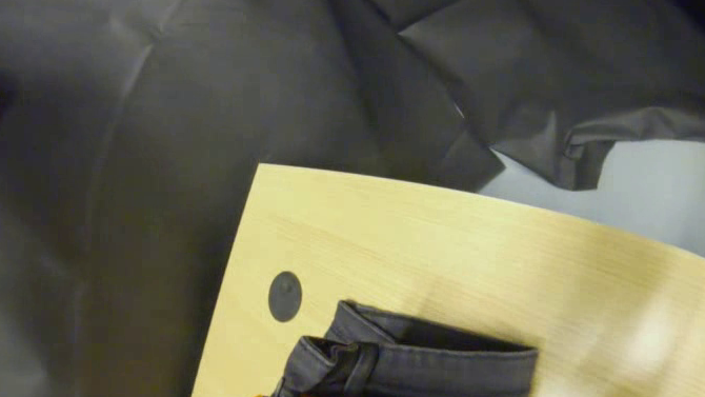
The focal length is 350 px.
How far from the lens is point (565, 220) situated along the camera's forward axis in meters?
0.168

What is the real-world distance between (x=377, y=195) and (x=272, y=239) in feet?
0.510

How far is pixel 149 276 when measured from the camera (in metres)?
0.374

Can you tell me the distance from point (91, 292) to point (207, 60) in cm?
37.9

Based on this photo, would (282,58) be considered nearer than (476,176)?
Yes

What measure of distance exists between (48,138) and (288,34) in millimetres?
356

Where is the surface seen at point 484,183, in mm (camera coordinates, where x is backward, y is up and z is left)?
(-967, 64, -399)

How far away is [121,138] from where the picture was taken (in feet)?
1.095

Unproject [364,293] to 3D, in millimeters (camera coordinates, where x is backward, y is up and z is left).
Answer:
(-255, -83, -11)

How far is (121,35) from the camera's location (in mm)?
307

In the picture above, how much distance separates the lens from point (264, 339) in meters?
0.325

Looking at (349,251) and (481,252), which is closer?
(481,252)

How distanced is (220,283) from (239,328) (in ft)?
0.348

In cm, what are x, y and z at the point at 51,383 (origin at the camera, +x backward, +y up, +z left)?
(-26.4, -28.7, 42.5)

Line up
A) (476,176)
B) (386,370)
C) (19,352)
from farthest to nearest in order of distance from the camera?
(476,176)
(19,352)
(386,370)

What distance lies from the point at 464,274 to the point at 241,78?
1.264 feet

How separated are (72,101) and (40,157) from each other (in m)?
0.085

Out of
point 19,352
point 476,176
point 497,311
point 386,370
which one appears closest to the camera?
point 386,370

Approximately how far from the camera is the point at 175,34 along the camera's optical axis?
0.349m

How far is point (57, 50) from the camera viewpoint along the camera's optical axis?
0.254m

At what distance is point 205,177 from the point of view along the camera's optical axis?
414mm

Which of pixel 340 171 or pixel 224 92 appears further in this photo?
pixel 340 171

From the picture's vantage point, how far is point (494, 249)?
0.641 feet
